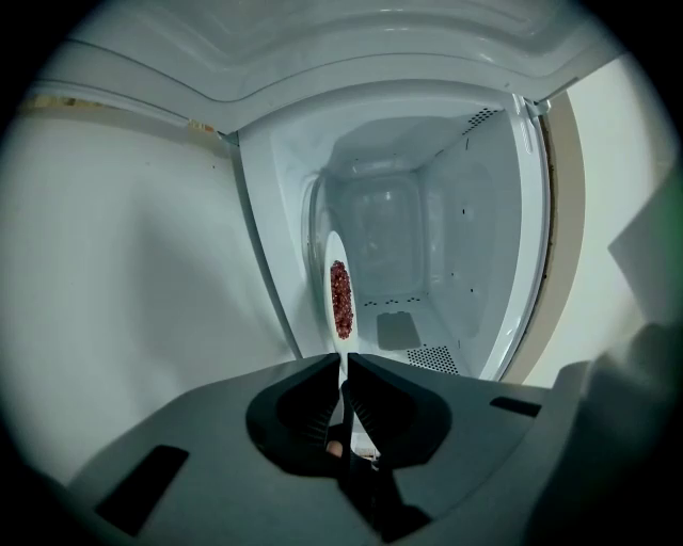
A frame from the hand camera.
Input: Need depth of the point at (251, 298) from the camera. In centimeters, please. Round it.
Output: 12 centimeters
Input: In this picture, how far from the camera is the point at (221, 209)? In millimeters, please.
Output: 99 millimeters
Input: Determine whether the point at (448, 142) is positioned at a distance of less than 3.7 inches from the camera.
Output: Nope
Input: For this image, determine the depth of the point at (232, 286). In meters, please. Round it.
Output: 0.10 meters
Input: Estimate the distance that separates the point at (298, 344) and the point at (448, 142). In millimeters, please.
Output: 282 millimeters
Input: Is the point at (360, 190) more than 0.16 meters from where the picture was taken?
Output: Yep
